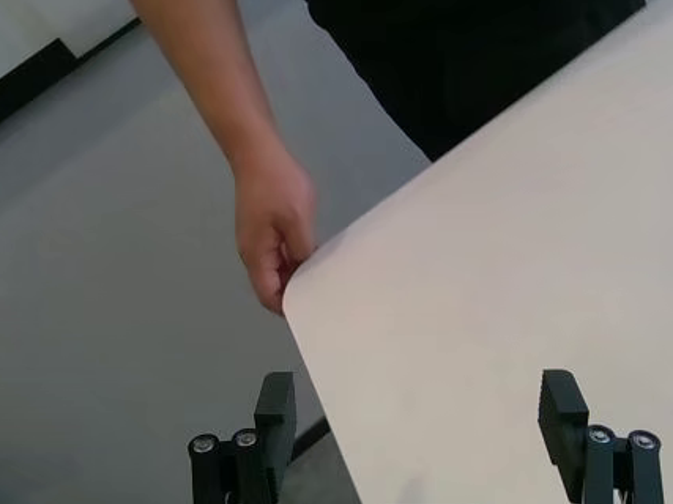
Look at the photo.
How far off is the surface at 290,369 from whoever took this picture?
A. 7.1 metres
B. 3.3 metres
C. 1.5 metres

C. 1.5 metres

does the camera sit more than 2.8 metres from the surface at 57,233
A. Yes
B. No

B. No

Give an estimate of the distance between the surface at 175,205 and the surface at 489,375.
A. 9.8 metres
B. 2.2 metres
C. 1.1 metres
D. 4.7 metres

C. 1.1 metres

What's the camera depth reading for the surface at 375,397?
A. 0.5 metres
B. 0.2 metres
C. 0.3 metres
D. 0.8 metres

C. 0.3 metres

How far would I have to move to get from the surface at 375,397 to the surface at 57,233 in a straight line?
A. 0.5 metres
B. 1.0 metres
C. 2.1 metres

B. 1.0 metres

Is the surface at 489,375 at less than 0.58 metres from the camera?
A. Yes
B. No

A. Yes

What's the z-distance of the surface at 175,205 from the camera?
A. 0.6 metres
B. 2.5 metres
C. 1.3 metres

C. 1.3 metres

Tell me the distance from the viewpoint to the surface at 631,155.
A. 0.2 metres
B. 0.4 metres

B. 0.4 metres

